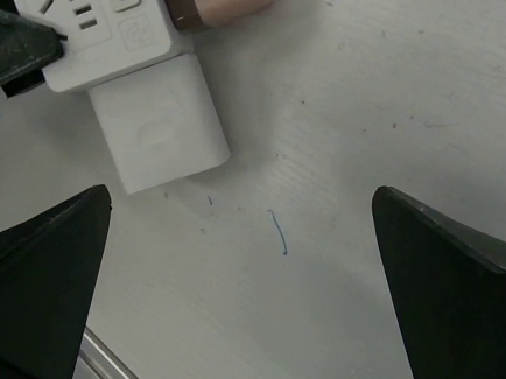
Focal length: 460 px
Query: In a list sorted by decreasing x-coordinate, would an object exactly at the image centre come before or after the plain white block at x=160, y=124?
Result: before
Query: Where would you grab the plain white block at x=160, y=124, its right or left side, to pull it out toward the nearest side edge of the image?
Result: left
